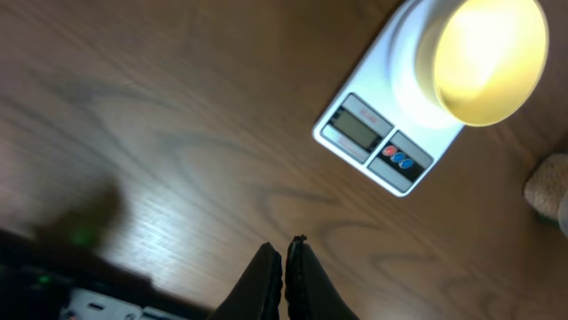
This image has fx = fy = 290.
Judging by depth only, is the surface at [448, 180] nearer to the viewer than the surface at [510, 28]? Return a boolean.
false

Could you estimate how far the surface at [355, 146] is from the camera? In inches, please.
12.7

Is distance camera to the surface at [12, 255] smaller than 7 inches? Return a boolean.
false

